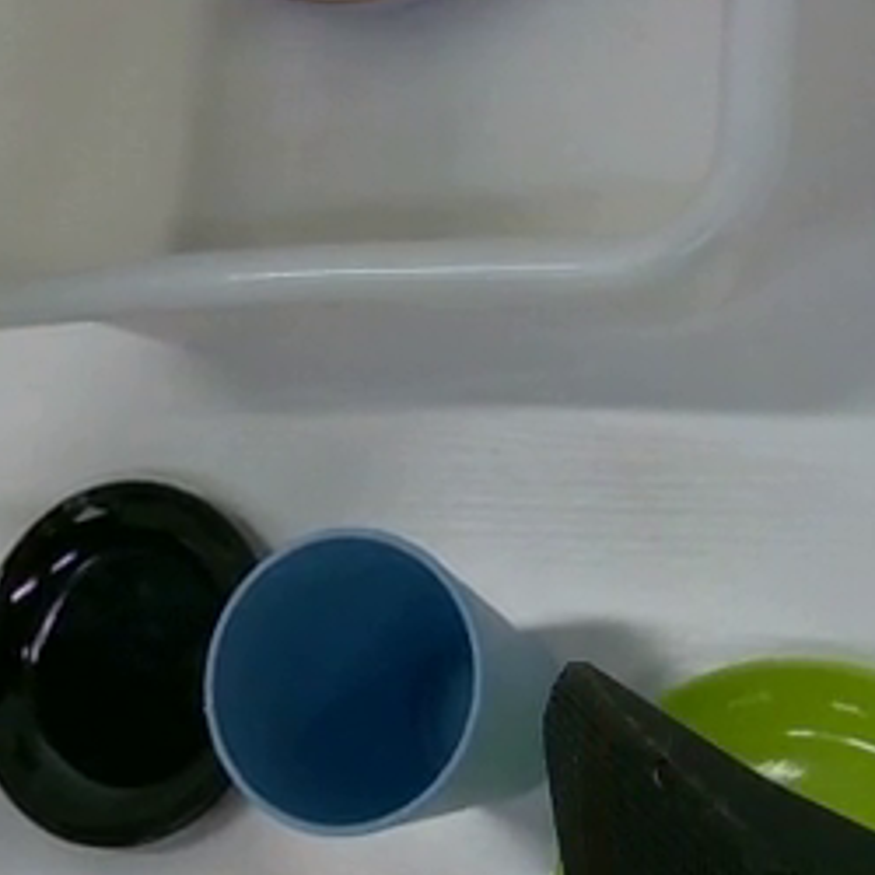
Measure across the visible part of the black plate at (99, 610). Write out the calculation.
Actual size: about 14.7 cm
Opposite edges: (83, 841), (131, 484)
Size in the image = sqrt((131 - 83)^2 + (841 - 484)^2) = 360 px
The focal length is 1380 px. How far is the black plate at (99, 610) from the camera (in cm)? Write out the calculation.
Distance from the camera = focal length * actual size / size in the image = 1380 * 14.7 / 360 = 56.4 cm
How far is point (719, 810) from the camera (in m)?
0.099
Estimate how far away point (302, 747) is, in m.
0.432
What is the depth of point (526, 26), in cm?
54.4
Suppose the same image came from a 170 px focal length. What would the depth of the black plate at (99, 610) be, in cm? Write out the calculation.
Distance from the camera = focal length * actual size / size in the image = 170 * 14.7 / 360 = 6.9 cm
